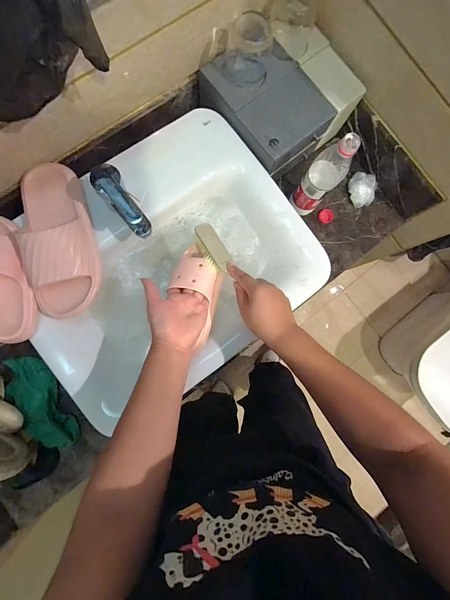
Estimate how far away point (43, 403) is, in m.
0.540
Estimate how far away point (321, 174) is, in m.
0.519
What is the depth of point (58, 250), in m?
0.436
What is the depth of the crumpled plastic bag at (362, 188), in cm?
65.7
